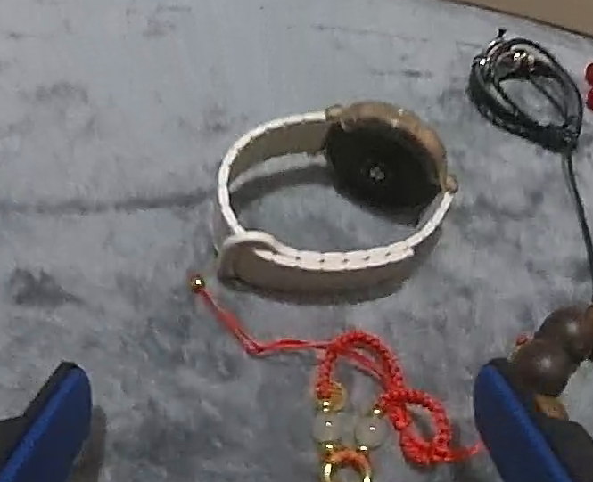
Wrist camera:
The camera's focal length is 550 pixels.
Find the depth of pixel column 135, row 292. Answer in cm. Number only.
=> 15.4
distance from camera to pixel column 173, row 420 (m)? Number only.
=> 0.131
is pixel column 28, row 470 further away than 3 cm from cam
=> yep
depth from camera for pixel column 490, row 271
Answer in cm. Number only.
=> 18.0
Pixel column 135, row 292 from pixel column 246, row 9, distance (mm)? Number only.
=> 172
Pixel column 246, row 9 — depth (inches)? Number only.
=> 10.3
